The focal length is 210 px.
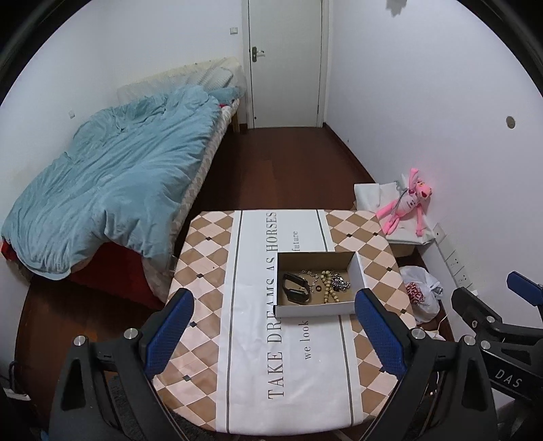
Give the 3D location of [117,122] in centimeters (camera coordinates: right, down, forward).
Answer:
(-142.0, -98.7, 130.3)

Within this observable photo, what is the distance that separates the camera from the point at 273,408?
0.270 metres

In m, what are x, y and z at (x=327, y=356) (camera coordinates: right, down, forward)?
(0.104, 0.241, 0.340)

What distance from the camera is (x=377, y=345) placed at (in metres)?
0.079

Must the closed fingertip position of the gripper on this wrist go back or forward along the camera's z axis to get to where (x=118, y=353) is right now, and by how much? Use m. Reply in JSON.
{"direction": "back", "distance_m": 0.079}

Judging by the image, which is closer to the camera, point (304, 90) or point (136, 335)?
point (136, 335)

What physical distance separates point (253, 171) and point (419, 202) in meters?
1.224

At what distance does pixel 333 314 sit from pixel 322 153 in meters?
1.766

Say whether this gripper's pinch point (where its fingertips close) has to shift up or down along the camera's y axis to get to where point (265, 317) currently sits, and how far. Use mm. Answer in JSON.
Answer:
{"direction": "down", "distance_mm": 142}

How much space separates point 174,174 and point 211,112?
74.3 cm

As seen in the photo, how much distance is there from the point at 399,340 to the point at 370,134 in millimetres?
1612

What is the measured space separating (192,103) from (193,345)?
4.900ft

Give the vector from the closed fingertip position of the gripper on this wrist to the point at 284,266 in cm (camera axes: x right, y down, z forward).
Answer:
(2.5, 4.6, 33.1)

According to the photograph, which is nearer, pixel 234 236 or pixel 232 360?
pixel 232 360

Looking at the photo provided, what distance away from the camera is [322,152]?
1884mm

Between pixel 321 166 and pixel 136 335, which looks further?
pixel 321 166

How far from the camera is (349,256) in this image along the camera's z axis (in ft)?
1.431

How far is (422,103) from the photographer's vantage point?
69.4cm

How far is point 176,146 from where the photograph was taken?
715 mm

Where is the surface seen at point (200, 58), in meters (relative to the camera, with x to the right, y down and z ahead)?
(-0.780, -1.849, 1.567)

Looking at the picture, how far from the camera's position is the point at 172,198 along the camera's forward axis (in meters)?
0.576

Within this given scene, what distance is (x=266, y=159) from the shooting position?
1.760 m

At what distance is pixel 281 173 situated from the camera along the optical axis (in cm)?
159.9

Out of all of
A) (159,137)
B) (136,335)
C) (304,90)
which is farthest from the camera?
(304,90)

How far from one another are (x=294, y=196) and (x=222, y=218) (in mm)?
873

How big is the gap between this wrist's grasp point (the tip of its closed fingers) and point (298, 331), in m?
0.302

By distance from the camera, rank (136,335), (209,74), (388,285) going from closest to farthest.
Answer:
(136,335), (388,285), (209,74)
